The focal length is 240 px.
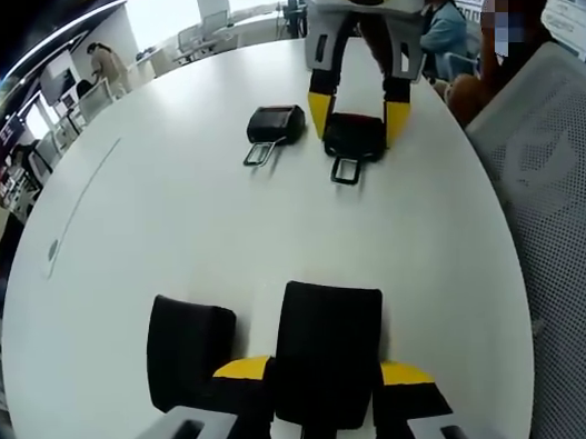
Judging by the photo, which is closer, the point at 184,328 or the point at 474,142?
the point at 184,328

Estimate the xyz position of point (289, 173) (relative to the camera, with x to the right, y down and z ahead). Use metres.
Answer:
(-0.003, -0.041, 0.208)

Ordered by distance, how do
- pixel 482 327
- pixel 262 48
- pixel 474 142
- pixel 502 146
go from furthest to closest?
pixel 262 48 → pixel 474 142 → pixel 502 146 → pixel 482 327

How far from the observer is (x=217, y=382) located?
7.3 centimetres

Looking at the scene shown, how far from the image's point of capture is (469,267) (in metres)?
0.14

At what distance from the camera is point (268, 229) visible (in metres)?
0.18

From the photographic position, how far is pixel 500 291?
0.12 m

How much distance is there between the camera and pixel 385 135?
0.654 feet

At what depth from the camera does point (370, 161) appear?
204 mm

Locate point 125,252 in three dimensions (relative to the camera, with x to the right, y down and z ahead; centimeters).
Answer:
(-16.9, 2.7, 19.1)

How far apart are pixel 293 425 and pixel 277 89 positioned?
39.2cm

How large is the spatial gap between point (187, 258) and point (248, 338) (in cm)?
8.2

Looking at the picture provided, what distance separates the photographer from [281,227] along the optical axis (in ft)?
0.58

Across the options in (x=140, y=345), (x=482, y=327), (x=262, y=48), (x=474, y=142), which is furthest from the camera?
(x=262, y=48)

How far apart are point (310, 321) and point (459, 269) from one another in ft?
0.39

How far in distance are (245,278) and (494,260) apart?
0.633ft

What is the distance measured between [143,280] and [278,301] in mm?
123

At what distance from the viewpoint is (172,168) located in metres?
0.25

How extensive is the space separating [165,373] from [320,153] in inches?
8.47

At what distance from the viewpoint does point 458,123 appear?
24.9 centimetres

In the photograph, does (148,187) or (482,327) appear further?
(148,187)

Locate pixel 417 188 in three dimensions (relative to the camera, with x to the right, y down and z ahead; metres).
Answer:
(0.105, -0.029, 0.181)

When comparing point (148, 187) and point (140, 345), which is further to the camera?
point (148, 187)
